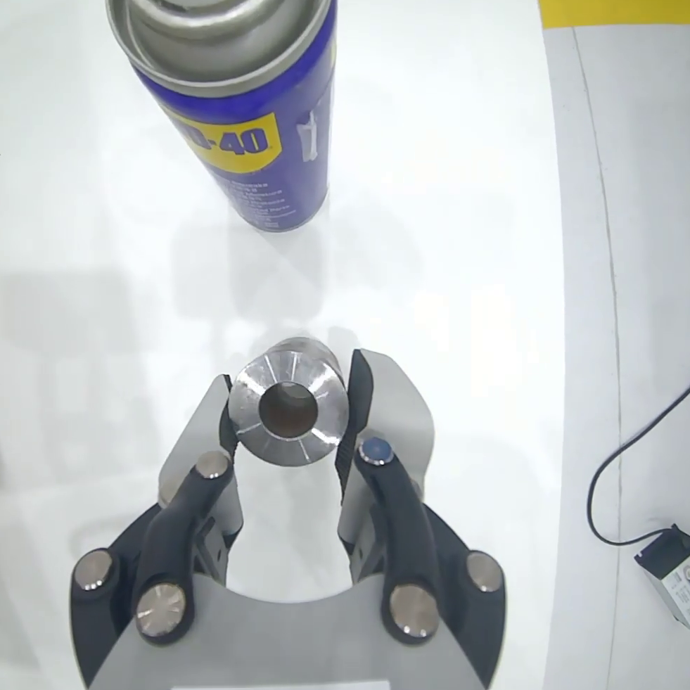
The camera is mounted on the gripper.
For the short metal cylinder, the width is 0.035 m.
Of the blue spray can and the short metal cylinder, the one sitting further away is the short metal cylinder.
